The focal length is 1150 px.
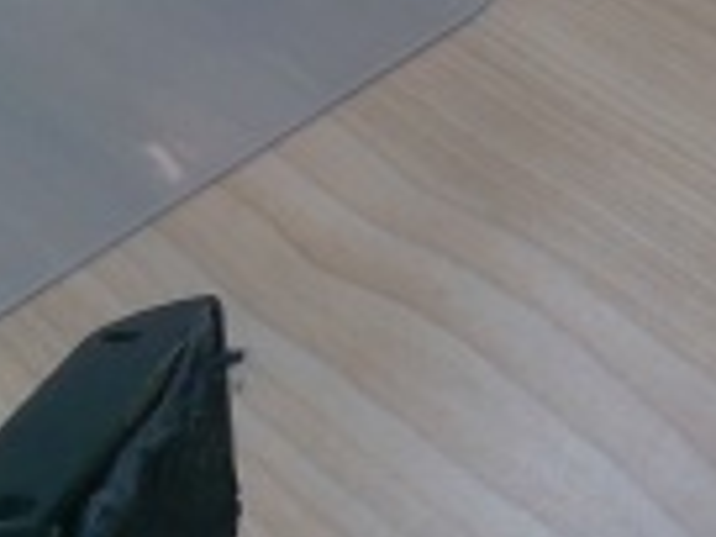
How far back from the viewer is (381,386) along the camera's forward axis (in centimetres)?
19.9

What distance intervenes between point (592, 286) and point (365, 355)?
44 mm

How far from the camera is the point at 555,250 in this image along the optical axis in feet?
0.71

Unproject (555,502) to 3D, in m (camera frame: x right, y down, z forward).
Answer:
(0.032, 0.038, 0.183)

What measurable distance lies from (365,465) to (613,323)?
0.05 meters

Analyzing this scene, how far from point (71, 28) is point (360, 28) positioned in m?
0.07

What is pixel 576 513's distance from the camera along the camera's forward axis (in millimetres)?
181

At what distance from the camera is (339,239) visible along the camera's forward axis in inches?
8.71

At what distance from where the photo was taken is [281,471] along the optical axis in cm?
19.1

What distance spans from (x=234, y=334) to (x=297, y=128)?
0.05m

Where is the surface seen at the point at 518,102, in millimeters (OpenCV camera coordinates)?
(35, -35, 242)

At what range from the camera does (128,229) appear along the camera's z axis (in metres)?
0.22

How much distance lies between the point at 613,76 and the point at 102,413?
18.7 cm

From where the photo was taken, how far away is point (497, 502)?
7.24 inches

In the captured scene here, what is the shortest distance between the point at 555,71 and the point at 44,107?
10.8 cm

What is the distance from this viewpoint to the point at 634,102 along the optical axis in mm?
240

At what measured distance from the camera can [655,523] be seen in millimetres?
179

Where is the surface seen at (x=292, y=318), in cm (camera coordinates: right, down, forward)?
(-1.1, 0.9, 21.0)
